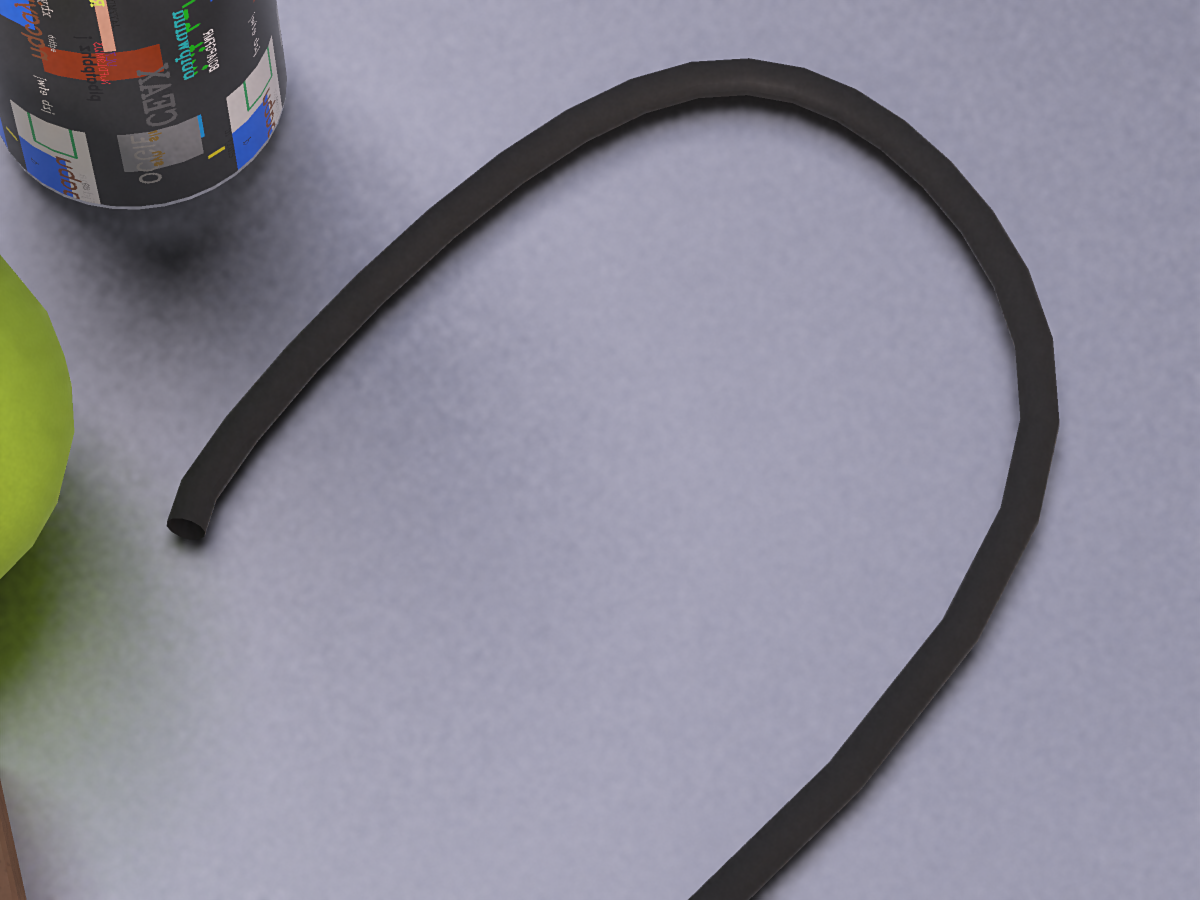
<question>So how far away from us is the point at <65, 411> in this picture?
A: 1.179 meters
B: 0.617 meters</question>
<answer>B</answer>
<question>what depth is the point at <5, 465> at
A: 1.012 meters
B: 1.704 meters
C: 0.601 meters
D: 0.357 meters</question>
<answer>C</answer>
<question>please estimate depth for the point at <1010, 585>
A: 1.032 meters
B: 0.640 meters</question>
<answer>B</answer>
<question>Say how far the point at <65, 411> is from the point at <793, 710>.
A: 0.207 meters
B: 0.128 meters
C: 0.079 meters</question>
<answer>B</answer>
